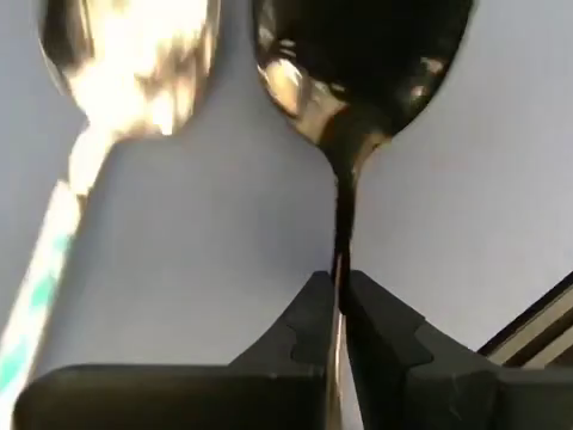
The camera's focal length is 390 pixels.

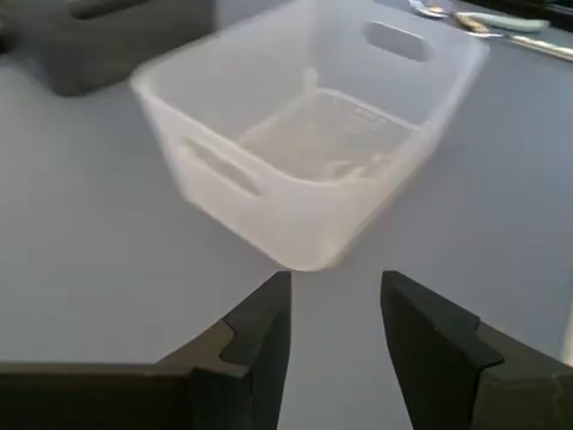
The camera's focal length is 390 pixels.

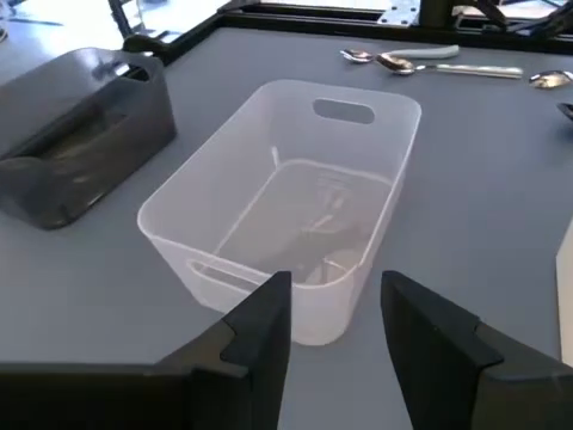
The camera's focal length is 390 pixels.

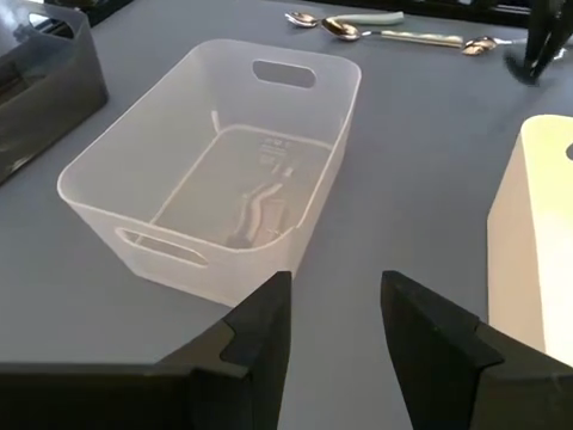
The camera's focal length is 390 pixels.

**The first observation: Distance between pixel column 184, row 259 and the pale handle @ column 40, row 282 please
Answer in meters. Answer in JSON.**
{"estimate_m": 0.041}

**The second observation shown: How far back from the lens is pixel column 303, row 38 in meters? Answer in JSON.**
{"estimate_m": 0.309}

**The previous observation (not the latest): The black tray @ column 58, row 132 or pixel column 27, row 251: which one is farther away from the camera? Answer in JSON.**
{"estimate": "black tray @ column 58, row 132"}

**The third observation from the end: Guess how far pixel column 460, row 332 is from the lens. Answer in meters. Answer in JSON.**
{"estimate_m": 0.068}

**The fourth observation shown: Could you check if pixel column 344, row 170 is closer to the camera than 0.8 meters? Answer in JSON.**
{"estimate": true}

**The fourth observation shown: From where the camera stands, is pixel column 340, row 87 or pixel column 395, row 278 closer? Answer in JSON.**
{"estimate": "pixel column 395, row 278"}

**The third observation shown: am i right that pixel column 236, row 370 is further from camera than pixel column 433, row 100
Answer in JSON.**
{"estimate": false}

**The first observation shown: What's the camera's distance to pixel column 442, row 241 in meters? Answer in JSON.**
{"estimate_m": 0.110}

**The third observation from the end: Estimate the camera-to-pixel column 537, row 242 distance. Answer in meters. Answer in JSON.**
{"estimate_m": 0.243}

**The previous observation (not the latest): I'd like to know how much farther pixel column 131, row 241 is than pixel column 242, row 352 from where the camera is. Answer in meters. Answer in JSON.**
{"estimate_m": 0.274}

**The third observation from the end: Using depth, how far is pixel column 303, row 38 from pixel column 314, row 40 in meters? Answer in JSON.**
{"estimate_m": 0.013}

